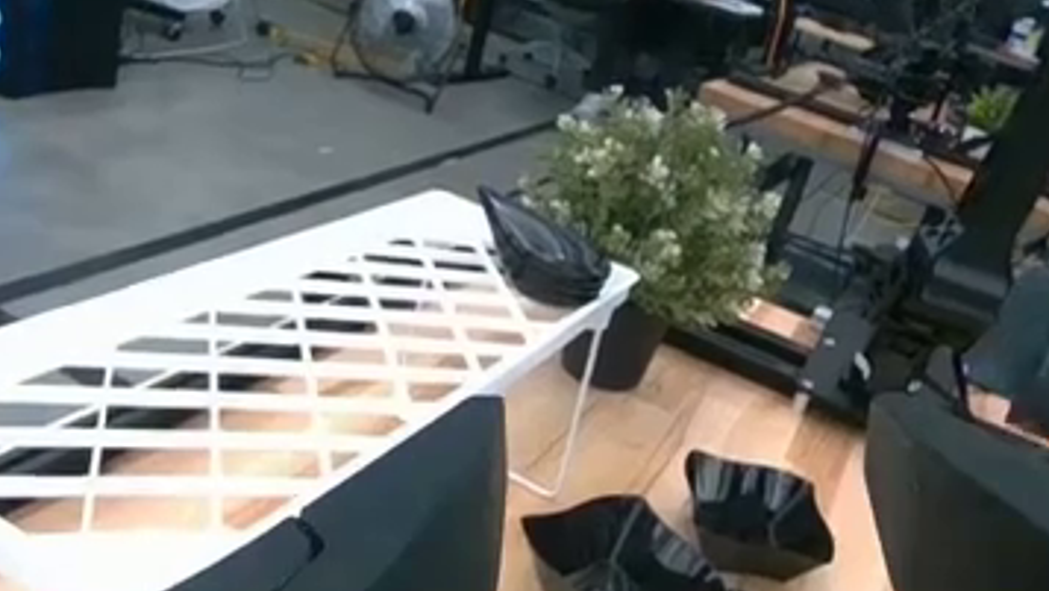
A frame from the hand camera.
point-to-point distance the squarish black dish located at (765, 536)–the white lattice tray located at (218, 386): 13 inches.
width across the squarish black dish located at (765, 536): 3 inches.
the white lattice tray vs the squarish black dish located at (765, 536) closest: The white lattice tray.
